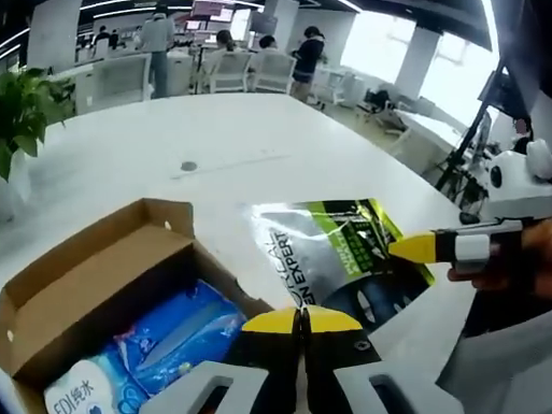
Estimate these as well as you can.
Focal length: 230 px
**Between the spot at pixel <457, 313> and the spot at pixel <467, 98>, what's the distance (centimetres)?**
521.4

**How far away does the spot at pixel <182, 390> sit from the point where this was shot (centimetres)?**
4.7

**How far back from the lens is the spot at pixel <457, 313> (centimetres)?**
29.1

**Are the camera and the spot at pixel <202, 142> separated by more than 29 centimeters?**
Yes.

